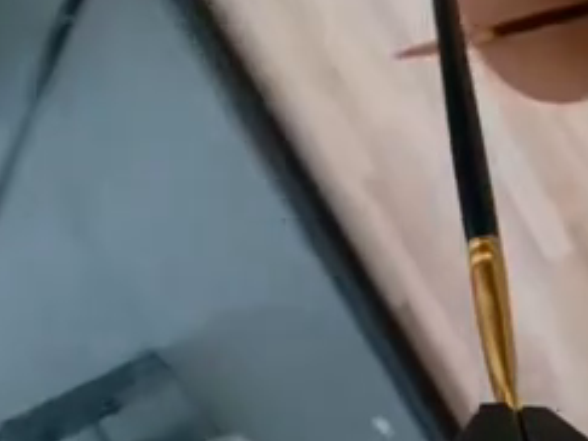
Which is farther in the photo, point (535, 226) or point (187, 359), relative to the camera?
point (187, 359)

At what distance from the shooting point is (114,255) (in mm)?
2792

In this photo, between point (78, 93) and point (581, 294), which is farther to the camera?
point (78, 93)

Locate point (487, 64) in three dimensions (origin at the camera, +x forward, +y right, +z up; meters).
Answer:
(0.252, 0.063, 0.050)

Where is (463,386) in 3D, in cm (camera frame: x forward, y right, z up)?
(49.2, 11.0, -10.7)

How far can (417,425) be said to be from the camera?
512 mm

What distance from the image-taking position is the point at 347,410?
2.070 metres

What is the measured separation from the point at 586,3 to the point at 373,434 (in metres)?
1.875

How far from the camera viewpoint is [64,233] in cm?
302.7

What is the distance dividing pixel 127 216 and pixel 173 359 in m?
0.495

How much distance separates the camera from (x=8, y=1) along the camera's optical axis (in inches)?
108.35

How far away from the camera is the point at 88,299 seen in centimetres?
306.5

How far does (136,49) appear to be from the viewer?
90.09 inches

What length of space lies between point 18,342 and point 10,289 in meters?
0.300

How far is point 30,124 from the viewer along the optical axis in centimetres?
293.8

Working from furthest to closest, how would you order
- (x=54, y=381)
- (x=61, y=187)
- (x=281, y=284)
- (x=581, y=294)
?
(x=54, y=381) → (x=61, y=187) → (x=281, y=284) → (x=581, y=294)

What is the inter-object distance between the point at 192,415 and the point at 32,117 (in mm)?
1141

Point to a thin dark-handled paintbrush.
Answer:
(456, 112)
